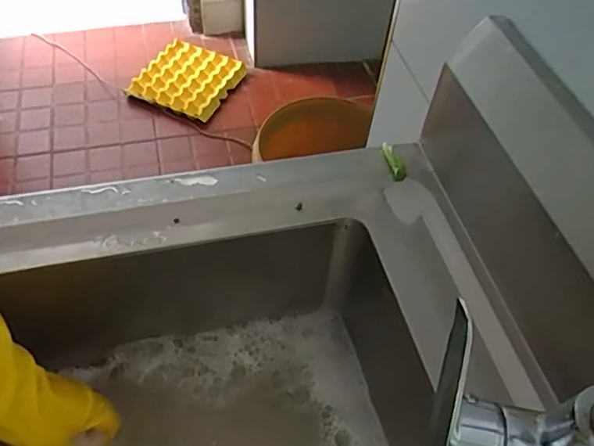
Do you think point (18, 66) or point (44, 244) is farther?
point (18, 66)

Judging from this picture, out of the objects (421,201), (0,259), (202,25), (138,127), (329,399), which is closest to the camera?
(0,259)

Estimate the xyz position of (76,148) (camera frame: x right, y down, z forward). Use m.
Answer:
(-0.621, -0.210, 1.469)

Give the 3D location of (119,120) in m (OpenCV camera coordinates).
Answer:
(-0.521, -0.301, 1.529)

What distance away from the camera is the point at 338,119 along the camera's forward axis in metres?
1.136

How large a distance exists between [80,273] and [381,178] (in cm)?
36.2

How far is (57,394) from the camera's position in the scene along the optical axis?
44.7cm

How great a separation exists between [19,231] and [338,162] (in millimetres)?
285

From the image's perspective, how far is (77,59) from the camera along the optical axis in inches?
64.91

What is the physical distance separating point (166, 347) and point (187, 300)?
64mm

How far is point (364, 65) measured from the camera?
1752 mm

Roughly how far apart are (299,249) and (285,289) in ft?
0.189

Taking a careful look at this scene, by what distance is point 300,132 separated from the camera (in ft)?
3.894

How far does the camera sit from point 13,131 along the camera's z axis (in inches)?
58.60

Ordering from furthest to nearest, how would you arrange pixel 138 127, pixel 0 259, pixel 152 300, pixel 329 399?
pixel 138 127
pixel 152 300
pixel 329 399
pixel 0 259

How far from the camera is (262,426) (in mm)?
529

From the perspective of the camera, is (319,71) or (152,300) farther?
(319,71)

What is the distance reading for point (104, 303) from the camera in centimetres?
60.8

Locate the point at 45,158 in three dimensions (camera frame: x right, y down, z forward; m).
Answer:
(-0.698, -0.179, 1.451)

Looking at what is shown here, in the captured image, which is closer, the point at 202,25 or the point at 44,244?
the point at 44,244

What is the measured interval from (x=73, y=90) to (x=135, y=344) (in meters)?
1.250

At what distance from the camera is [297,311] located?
0.592m

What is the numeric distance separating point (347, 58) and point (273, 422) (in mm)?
1436
